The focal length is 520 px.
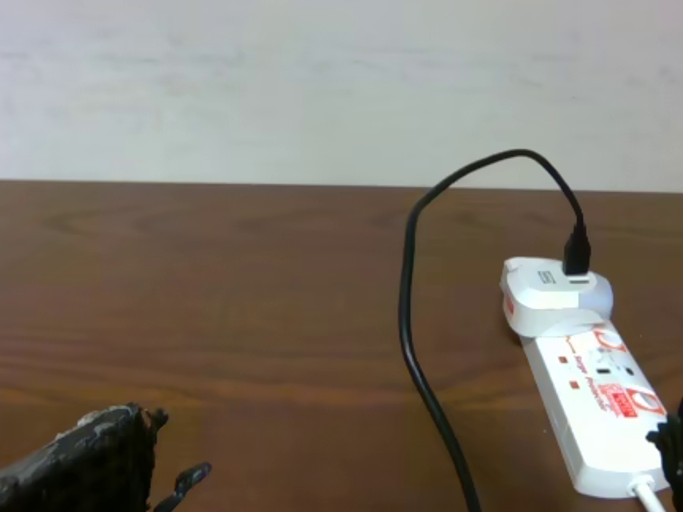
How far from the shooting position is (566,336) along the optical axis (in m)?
0.328

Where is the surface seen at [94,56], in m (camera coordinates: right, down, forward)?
(-0.258, -0.210, 0.575)

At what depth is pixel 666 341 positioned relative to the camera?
1.167ft

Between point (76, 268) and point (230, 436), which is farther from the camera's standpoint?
point (76, 268)

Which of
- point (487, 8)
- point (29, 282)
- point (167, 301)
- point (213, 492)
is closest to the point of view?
point (213, 492)

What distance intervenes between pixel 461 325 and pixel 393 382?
79 mm

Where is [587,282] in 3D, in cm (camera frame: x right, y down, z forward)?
(16.2, 1.8, 32.3)

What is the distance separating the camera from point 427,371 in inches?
13.55

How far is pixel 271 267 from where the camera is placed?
0.470 meters

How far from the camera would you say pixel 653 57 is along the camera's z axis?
0.517m

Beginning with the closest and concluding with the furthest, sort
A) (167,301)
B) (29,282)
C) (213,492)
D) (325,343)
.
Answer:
1. (213,492)
2. (325,343)
3. (167,301)
4. (29,282)

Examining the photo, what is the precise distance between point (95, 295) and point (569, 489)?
0.382 meters

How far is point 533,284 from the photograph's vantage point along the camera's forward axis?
325 millimetres

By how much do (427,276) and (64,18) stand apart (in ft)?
1.492

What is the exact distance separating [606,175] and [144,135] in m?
0.541

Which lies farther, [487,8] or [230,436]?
[487,8]

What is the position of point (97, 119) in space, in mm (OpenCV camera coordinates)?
(-271, -152, 610)

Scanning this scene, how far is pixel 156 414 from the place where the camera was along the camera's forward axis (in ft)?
0.985

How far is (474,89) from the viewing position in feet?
1.816

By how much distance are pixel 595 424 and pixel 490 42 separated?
411 mm

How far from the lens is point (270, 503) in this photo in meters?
0.270

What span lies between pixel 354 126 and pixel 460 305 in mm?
272
